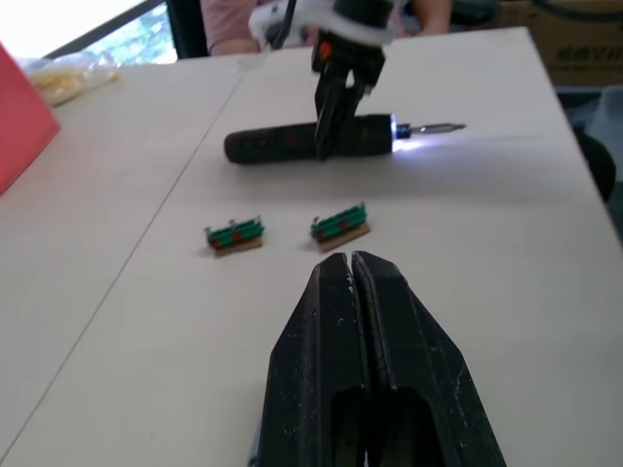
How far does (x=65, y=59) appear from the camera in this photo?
2.118 ft

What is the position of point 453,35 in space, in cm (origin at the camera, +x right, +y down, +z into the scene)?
(21.2, -29.5, 58.8)

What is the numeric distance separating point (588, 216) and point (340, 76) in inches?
8.92

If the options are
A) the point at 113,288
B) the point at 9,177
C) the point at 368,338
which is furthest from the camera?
the point at 9,177

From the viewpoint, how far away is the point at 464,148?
1.265 ft

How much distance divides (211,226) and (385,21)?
0.23 meters

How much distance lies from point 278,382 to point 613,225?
33.1 centimetres

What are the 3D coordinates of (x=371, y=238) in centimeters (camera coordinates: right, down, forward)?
(4.9, 0.4, 32.2)

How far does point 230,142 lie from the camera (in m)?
0.40

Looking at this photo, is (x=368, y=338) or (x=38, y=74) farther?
(x=38, y=74)

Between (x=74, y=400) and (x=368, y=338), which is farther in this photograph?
(x=74, y=400)

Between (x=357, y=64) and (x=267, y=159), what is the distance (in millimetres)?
127

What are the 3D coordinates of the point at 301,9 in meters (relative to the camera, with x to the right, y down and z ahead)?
(-0.008, -0.185, 0.327)

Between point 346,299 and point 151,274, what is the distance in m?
0.30

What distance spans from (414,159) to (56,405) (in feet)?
1.16

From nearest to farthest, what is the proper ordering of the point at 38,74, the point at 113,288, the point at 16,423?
the point at 16,423
the point at 113,288
the point at 38,74

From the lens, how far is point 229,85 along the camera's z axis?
602mm

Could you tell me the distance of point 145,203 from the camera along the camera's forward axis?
0.41 m

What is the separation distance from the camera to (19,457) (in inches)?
9.97

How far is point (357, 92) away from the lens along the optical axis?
34.9 centimetres

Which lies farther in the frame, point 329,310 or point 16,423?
point 16,423

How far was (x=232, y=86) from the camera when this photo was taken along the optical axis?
1.953 ft

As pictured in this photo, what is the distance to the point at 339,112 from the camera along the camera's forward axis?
35.1 cm
